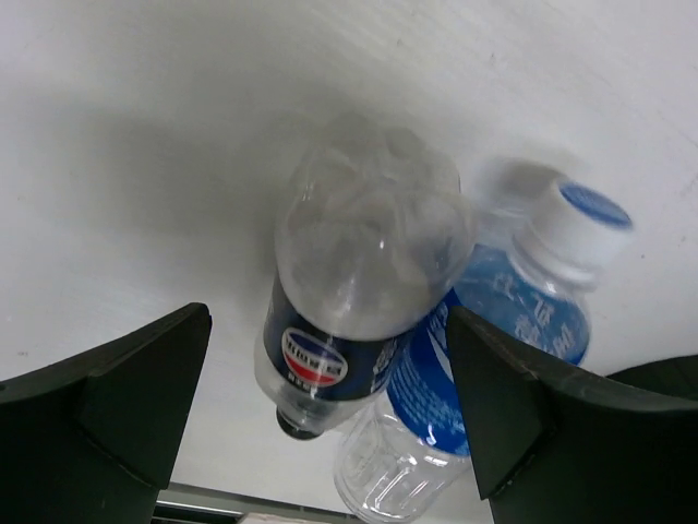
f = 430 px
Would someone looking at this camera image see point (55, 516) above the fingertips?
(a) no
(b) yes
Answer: a
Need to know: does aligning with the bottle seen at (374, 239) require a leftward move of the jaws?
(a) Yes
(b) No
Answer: b
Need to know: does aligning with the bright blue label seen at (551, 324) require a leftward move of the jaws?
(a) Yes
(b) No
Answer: b
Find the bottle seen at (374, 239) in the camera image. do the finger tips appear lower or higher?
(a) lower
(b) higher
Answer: a
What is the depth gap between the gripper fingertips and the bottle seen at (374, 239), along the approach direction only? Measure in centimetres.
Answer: 0.8 cm
